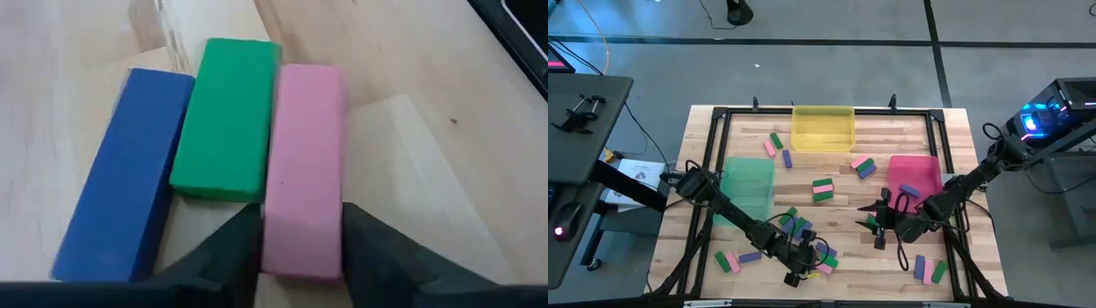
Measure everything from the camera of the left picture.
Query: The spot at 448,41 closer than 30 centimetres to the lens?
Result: Yes
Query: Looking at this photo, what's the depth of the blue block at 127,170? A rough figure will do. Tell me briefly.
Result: Its depth is about 10 centimetres.
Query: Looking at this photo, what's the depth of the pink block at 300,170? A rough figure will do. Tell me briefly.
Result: 10 centimetres or so.
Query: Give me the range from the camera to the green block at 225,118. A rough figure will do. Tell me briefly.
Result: 11 centimetres, roughly.
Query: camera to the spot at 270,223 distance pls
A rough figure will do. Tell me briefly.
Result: About 9 centimetres from the camera.
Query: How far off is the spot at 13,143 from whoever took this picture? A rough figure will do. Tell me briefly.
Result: It's roughly 12 centimetres from the lens.
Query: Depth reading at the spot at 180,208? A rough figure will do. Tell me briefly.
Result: 11 centimetres, roughly.
